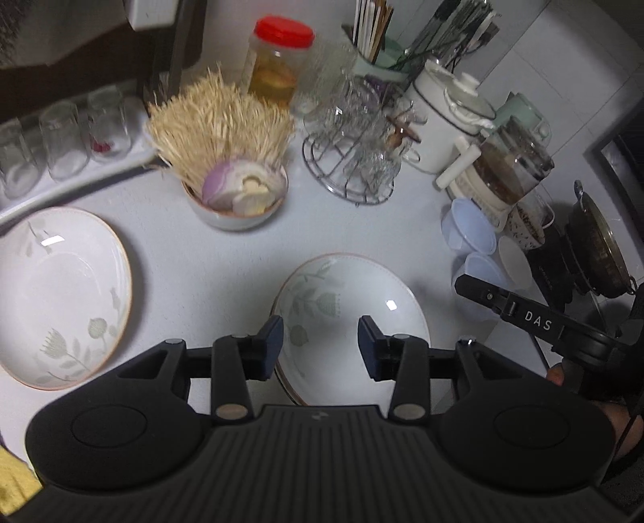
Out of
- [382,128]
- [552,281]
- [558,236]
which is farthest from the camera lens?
[558,236]

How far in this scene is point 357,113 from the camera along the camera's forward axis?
39.0 cm

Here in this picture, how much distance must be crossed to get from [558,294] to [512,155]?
0.410 metres

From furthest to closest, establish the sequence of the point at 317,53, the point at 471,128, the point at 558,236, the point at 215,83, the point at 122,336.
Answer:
the point at 558,236, the point at 471,128, the point at 317,53, the point at 215,83, the point at 122,336

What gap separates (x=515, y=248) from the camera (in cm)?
53.2

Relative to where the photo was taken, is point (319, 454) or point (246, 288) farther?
point (246, 288)

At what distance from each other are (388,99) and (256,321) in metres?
0.371

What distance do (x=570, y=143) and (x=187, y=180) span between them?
120.4cm

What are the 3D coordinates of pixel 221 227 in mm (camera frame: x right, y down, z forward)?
(-106, -28, 305)

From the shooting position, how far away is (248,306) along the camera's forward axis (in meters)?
0.307

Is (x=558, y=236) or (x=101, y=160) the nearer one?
(x=101, y=160)

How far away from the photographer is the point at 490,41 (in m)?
0.693

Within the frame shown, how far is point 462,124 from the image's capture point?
47.3cm

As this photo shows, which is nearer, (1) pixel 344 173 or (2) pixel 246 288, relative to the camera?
(2) pixel 246 288

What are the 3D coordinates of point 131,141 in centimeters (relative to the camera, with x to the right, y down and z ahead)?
(-25.1, -14.9, 32.0)

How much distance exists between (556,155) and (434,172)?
0.714 m

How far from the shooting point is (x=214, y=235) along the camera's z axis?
330mm

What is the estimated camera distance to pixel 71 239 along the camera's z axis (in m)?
0.239

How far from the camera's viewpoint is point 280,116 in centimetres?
32.7

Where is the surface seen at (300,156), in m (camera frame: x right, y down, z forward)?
(-0.032, -0.152, 0.454)

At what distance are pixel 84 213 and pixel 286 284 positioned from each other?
225 mm

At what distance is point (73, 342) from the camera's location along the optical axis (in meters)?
0.206

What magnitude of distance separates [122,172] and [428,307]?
452mm
